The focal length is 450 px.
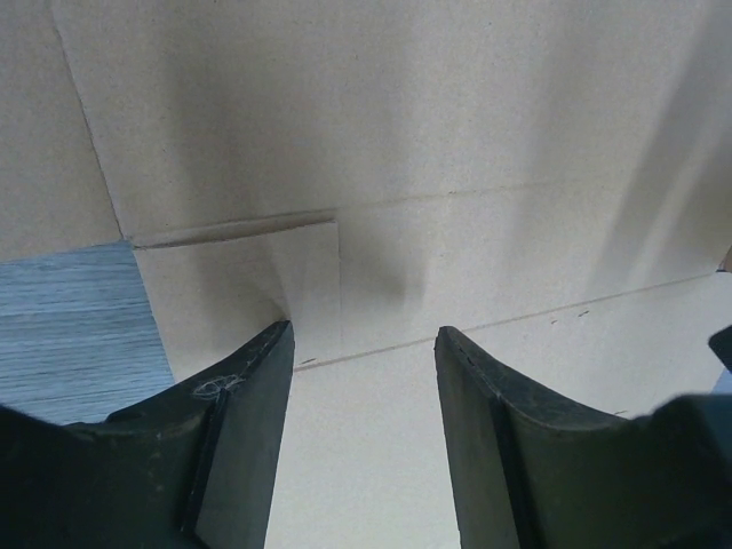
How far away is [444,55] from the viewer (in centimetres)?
12.2

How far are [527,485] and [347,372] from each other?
0.375 feet

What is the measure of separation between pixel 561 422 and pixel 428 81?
96mm

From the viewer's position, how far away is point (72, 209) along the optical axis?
111mm

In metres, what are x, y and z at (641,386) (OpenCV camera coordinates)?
(0.161, 0.064, 0.261)

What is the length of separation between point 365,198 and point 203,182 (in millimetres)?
47

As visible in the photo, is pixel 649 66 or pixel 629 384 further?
pixel 629 384

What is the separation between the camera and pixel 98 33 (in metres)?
0.095

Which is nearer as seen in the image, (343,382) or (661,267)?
(343,382)

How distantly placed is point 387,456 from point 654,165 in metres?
0.169

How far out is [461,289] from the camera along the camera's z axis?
0.170 meters

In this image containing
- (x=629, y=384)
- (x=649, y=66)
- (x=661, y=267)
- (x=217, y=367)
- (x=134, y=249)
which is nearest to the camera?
(x=217, y=367)

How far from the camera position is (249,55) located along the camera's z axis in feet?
0.350

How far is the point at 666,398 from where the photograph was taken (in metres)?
0.281

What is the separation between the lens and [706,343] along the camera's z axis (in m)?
0.261

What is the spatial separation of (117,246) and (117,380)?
0.159 feet

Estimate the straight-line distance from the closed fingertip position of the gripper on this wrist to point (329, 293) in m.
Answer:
0.015

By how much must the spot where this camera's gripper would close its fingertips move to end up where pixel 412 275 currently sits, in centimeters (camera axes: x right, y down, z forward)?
(1.8, -1.7, 0.9)

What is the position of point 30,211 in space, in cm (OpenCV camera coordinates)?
(-8.3, -1.6, 10.9)

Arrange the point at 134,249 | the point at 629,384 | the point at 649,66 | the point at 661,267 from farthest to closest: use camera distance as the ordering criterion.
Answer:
the point at 629,384 → the point at 661,267 → the point at 649,66 → the point at 134,249

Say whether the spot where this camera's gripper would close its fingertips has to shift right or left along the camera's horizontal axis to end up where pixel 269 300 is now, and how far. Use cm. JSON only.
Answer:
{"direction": "left", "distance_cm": 2.9}

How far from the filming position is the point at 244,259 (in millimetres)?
134

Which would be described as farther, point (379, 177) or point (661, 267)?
point (661, 267)

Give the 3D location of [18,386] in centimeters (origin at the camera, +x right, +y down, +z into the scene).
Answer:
(-10.4, 3.3, 13.2)

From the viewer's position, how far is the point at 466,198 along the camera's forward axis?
149mm

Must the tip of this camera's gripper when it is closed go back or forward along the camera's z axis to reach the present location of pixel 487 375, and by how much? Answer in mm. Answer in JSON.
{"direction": "back", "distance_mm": 53}

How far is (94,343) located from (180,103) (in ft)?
0.252
